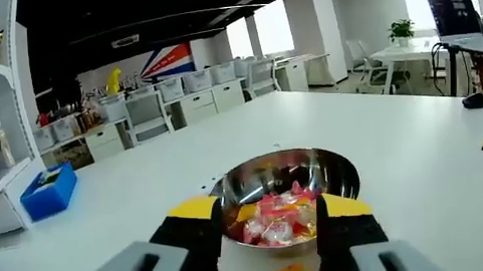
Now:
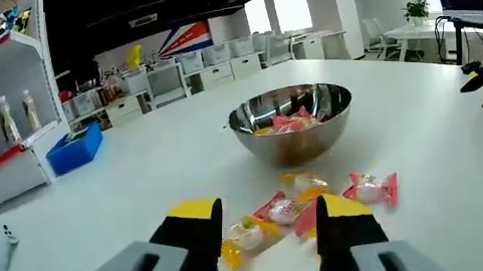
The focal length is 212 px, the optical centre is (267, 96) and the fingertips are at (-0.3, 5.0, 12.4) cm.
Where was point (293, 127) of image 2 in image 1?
[288, 220]
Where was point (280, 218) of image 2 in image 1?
out of view
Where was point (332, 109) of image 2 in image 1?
[332, 186]
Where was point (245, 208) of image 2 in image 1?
out of view
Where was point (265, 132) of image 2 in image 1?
[252, 214]
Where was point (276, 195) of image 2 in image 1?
out of view
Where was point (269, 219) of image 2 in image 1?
out of view
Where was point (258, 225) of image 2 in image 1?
out of view
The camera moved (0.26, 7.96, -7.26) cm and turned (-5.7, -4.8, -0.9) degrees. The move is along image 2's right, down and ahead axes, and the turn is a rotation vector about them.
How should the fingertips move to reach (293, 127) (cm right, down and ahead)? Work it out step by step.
Same point in image 1: (288, 220)
Lens distortion: too large to triangulate
Depth by eye ≈ 30.7 cm
Right of the camera = (x − centre x) × depth / focal length = (293 − 267) × 30.7 / 212 = 3.8 cm
Down from the camera = (y − centre y) × depth / focal length = (127 − 96) × 30.7 / 212 = 4.5 cm
From the fingertips = (right, down, depth) − fingertips = (3.8, 4.5, 30.7) − (-0.3, 5.0, 12.4) = (4.1, -0.5, 18.3) cm
Between the fingers? no
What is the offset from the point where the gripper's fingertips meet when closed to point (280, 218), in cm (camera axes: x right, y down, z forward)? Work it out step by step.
Same point in image 1: out of view, so can't triangulate
Depth by eye ≈ 20.3 cm
Right of the camera ≈ 1.4 cm
Down from the camera ≈ 13.2 cm
From the fingertips = (right, down, depth) − fingertips = (1.4, 13.2, 20.3) − (-0.3, 5.0, 12.4) = (1.7, 8.2, 7.9) cm
Between the fingers? no
